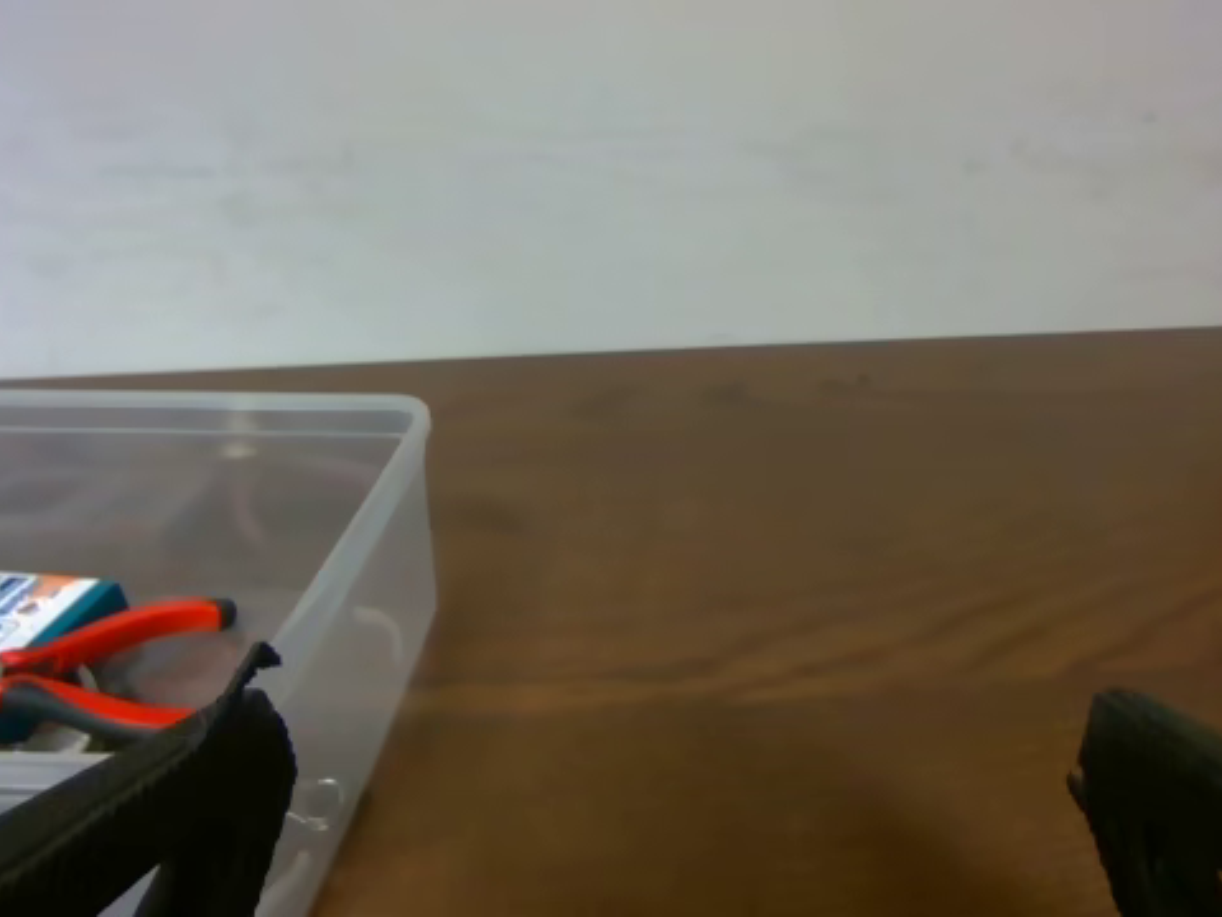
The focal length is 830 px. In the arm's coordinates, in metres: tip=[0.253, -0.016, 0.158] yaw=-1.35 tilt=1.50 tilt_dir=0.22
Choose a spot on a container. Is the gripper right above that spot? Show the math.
Container: at (184, 495)
Where the gripper would land: below the image
Gap right in the image: about -0.231 m
Gap up in the image: about 0.253 m
Image right, in the arm's axes = (cos(yaw), sin(yaw)) = (cos(-1.35), sin(-1.35)) = (0.219, -0.976)
Image up, in the arm's axes = (-sin(yaw), cos(yaw)) = (0.976, 0.219)
Move = gap right * image right + gap up * image up = -0.231 * (0.219, -0.976) + 0.253 * (0.976, 0.219) = (0.196, 0.281) m
New position = tip + move = (0.253, -0.016) + (0.196, 0.281) = (0.449, 0.265) m
Distance to move = sqrt(0.196^2 + 0.281^2) = 0.343 m
Lined up (within 0.02 m)? 0.343 >= 0.02, so no
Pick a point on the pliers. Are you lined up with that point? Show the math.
Pliers: at (26, 689)
Where the gripper would land: below the image
Gap right in the image: about -0.239 m
Gap up in the image: about 0.149 m
Image right, in the arm's axes = (cos(yaw), sin(yaw)) = (cos(-1.35), sin(-1.35)) = (0.219, -0.976)
Image up, in the arm's axes = (-sin(yaw), cos(yaw)) = (0.976, 0.219)
Move = gap right * image right + gap up * image up = -0.239 * (0.219, -0.976) + 0.149 * (0.976, 0.219) = (0.093, 0.266) m
New position = tip + move = (0.253, -0.016) + (0.093, 0.266) = (0.346, 0.250) m
Distance to move = sqrt(0.093^2 + 0.266^2) = 0.282 m
Lined up (within 0.02 m)? 0.282 >= 0.02, so no
